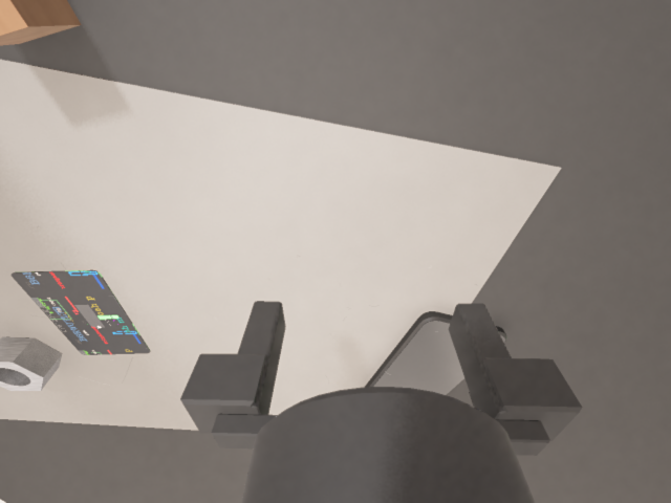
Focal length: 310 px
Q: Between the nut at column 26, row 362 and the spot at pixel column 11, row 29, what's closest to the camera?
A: the spot at pixel column 11, row 29
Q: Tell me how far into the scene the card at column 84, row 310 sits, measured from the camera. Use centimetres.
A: 20.8 cm
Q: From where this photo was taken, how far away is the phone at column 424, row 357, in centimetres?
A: 23.8 cm
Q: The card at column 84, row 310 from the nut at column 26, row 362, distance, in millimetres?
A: 62 mm
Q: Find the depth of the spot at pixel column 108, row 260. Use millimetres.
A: 183 mm
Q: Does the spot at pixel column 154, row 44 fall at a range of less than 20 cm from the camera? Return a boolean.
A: true
